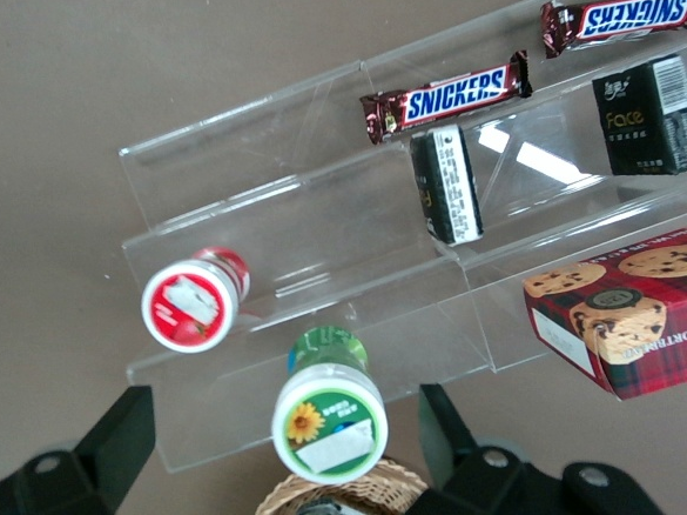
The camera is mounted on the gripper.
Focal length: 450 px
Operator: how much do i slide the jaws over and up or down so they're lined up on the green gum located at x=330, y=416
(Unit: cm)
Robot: Move 1.6 cm to the right and 3.9 cm down to align with the green gum located at x=330, y=416.
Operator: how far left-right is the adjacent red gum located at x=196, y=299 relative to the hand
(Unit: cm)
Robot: It comes to 6.2 cm to the left.
